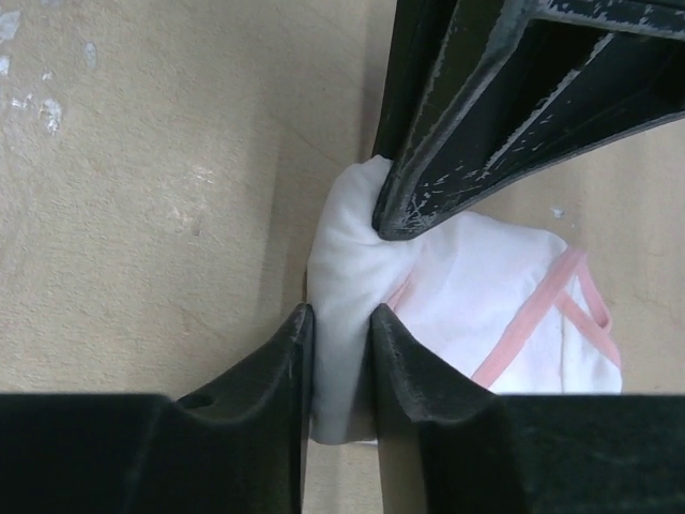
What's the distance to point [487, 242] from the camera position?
18.9 cm

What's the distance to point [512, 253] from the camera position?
19.5 cm

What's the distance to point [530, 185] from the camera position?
21.7 cm

